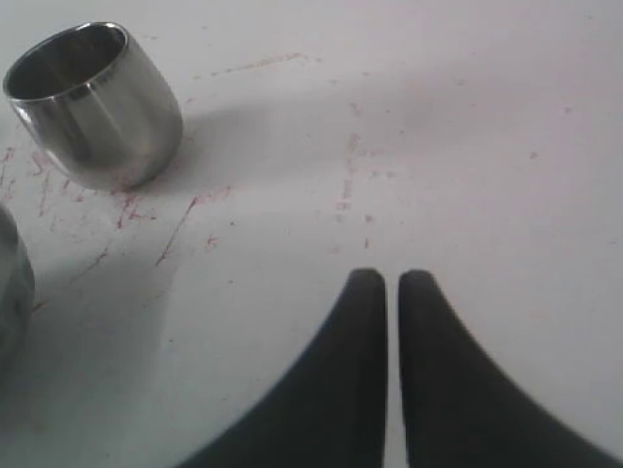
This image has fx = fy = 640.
(1) The cup at x=88, y=93: how wide, in millimeters? A rough figure will do.
Solution: 73
(2) The cup at x=88, y=93 — depth, in millimeters? A rough figure will do.
Solution: 325
